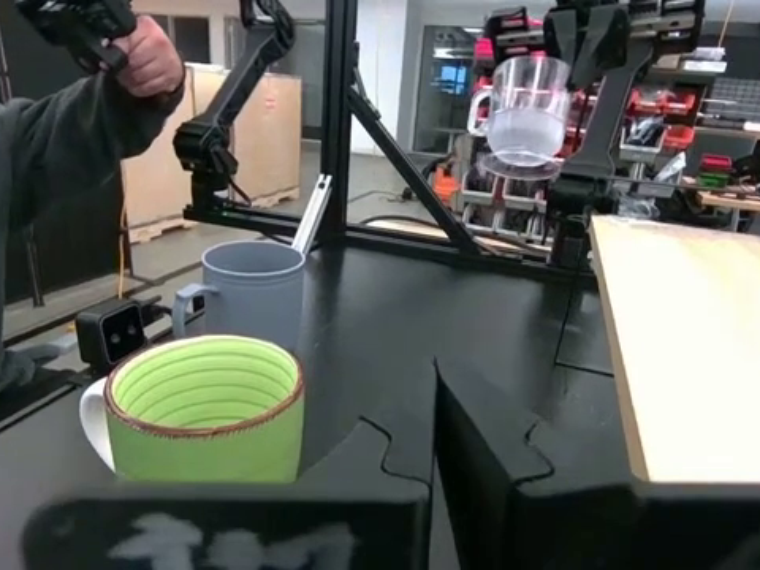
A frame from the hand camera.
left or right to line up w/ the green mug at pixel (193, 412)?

Left.

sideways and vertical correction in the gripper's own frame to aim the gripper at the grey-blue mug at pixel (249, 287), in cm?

11.9 centimetres to the left, 9.4 centimetres down.

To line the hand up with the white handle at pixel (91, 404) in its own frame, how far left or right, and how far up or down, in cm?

16.4 centimetres to the left, 9.8 centimetres down.

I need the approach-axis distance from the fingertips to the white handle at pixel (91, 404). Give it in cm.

13.5 centimetres.

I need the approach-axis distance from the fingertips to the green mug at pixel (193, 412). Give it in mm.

135 millimetres.

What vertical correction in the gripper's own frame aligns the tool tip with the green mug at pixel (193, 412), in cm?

10.3 centimetres down.

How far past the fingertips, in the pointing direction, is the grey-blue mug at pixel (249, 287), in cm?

30.1 centimetres.

